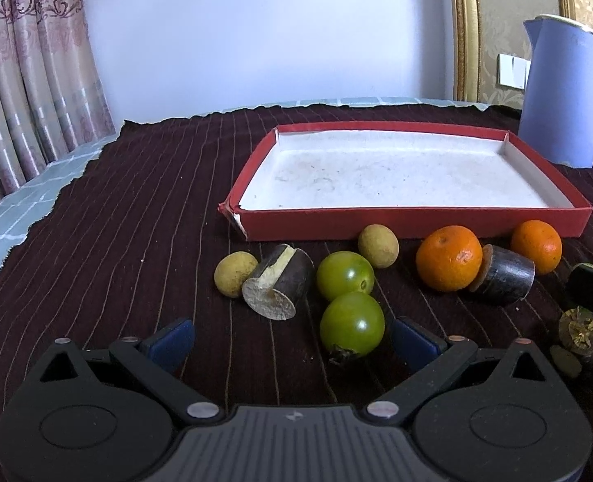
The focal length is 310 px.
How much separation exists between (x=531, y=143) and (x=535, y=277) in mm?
317

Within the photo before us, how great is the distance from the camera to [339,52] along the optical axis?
2.514 feet

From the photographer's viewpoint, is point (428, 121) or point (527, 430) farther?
point (428, 121)

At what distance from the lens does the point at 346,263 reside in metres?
0.17

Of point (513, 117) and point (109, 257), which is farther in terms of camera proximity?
point (513, 117)

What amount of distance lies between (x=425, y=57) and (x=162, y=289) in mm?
900

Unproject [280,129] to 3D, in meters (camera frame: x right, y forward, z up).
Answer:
(-0.019, 0.357, 0.135)

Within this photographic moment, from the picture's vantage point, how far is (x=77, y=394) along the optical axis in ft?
0.18

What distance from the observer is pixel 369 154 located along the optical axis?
1.138 feet

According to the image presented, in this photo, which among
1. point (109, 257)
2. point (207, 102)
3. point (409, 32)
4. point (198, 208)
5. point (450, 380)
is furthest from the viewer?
point (207, 102)

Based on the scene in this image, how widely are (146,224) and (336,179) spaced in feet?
0.64

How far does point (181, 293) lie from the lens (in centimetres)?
20.0

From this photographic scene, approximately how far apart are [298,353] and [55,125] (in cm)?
107.7

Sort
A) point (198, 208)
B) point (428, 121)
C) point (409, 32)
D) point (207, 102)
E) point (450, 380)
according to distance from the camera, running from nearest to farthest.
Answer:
point (450, 380)
point (198, 208)
point (428, 121)
point (409, 32)
point (207, 102)

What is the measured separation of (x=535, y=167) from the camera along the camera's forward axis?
0.27 meters

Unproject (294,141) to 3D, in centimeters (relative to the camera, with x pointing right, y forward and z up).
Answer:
(-0.2, 36.2, 12.1)

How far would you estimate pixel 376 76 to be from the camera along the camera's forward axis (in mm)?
793

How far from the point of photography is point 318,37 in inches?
29.47

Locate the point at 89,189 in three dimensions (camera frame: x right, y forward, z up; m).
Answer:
(-0.310, 0.381, 0.079)

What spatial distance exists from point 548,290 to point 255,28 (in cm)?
94.2

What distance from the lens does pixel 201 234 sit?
25.4cm

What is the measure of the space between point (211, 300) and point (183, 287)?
0.090 feet
